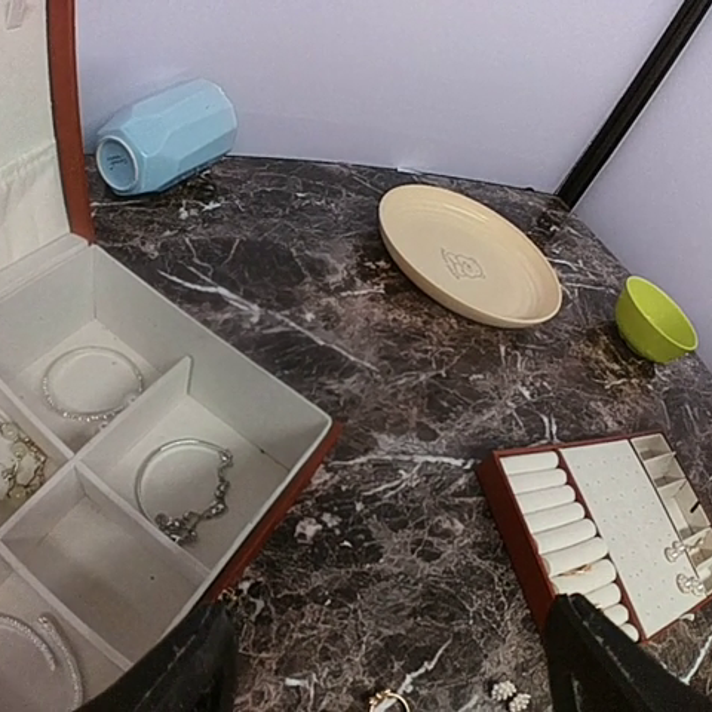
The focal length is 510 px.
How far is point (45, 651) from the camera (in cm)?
15.9
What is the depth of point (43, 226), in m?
0.226
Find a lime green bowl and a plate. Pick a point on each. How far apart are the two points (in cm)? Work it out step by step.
Lime green bowl: pixel (654, 327), depth ≈ 48.1 cm
Plate: pixel (454, 245), depth ≈ 50.7 cm
Gap in the image plane ≈ 22.8 cm
Depth gap = 50.7 - 48.1 = 2.6 cm
Straight-line distance = √(gap in the image plane² + depth gap²) = √(22.8² + 2.6²) = 22.9 cm
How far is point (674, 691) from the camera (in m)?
0.054
